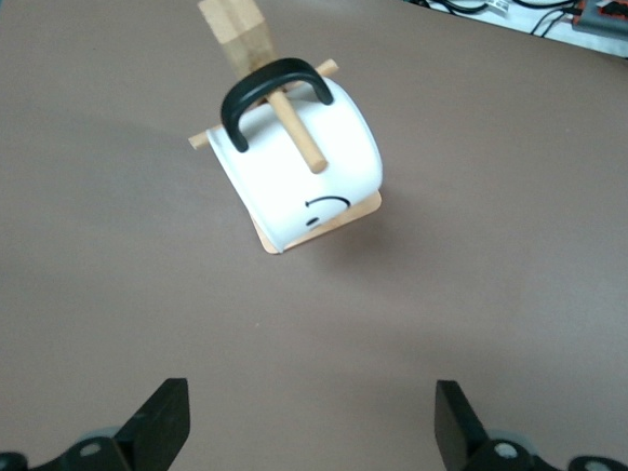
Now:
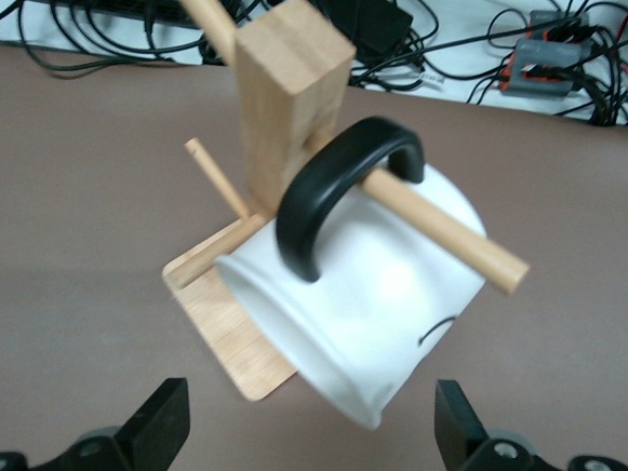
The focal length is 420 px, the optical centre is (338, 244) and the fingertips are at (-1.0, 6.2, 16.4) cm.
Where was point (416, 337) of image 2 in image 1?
[304, 201]
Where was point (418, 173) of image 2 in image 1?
[325, 98]
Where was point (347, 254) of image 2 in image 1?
[267, 140]
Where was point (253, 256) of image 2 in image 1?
[218, 131]
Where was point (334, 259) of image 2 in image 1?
[259, 142]
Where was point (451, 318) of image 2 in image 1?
[337, 197]
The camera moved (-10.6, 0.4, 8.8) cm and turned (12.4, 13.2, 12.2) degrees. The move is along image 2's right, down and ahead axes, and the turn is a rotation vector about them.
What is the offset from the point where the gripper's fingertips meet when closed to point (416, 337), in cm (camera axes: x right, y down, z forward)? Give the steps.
In image 1: (304, 201)
Lens distortion: small
Corrected for the turn = (304, 201) rotated by (-12.4, -13.2, -12.2) degrees = (204, 311)
Shift in x = 204 - 416 = -212 px
Pixels from centre = 204 - 338 = -134 px
Depth = (focal length × move right - pixels from centre × move ahead) / shift = (420 × (-10.6) - (-134) × 8.8) / (-212) = (-4452 - (-1179.2)) / (-212) = -3272.8 / (-212) = 15.4 cm
Right of the camera = (x - centre x) × depth / focal length = (416 - 338) × 15.4 / 420 = 2.9 cm
Down from the camera = (y - centre y) × depth / focal length = (337 - 244) × 15.4 / 420 = 3.4 cm
From the fingertips = (right, down, depth) - fingertips = (2.9, 3.4, 15.4) - (-1.0, 6.2, 16.4) = (3.9, -2.8, -1.0) cm
Between the fingers? no
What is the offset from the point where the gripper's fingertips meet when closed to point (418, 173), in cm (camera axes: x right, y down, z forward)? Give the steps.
In image 1: (325, 98)
Lens distortion: small
Corrected for the turn = (325, 98) rotated by (-12.4, -13.2, -12.2) degrees = (208, 206)
Shift in x = 208 - 418 = -210 px
Pixels from centre = 208 - 338 = -130 px
Depth = (focal length × move right - pixels from centre × move ahead) / shift = (420 × (-10.6) - (-130) × 8.8) / (-210) = (-4452 - (-1144)) / (-210) = -3308 / (-210) = 15.8 cm
Right of the camera = (x - centre x) × depth / focal length = (418 - 338) × 15.8 / 420 = 3.0 cm
Down from the camera = (y - centre y) × depth / focal length = (173 - 244) × 15.8 / 420 = -2.7 cm
From the fingertips = (right, down, depth) - fingertips = (3.0, -2.7, 15.8) - (-1.0, 6.2, 16.4) = (4.0, -8.9, -0.6) cm
Between the fingers? no
